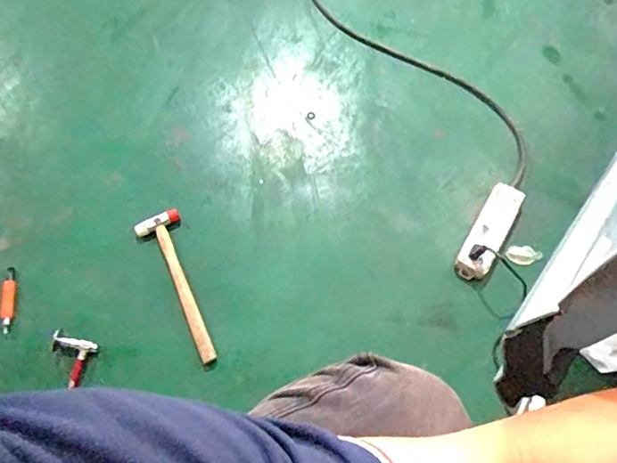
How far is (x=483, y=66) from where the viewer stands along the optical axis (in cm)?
103.0

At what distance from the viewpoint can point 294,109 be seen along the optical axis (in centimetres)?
96.8

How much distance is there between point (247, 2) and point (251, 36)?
0.122m

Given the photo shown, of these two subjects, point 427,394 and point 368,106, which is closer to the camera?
point 427,394

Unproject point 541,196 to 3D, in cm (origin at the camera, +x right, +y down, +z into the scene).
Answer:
(40.8, -6.2, 90.8)

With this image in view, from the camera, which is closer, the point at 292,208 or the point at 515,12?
the point at 292,208

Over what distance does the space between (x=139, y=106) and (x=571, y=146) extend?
32.23 inches

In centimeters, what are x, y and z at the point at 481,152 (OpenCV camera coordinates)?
(31.9, -14.5, 95.4)

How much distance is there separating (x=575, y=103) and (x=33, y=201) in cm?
104.0

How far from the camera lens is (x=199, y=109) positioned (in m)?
0.972

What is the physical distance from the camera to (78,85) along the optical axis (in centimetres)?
103.1

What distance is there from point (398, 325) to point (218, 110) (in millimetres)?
510

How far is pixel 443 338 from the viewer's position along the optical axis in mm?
837

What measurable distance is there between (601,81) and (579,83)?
0.139 ft

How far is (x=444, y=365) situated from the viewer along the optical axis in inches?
33.21

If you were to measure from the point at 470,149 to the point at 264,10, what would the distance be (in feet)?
1.679

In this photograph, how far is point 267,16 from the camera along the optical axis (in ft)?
3.492

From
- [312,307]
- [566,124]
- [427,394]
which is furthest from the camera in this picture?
[566,124]

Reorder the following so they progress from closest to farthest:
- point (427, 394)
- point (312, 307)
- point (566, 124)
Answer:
point (427, 394), point (312, 307), point (566, 124)

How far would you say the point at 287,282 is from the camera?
88.9 centimetres

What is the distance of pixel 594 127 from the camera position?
0.966 m

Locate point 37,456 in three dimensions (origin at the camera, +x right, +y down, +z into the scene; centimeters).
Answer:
(-9.1, 7.6, 17.5)

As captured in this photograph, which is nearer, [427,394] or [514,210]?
[427,394]
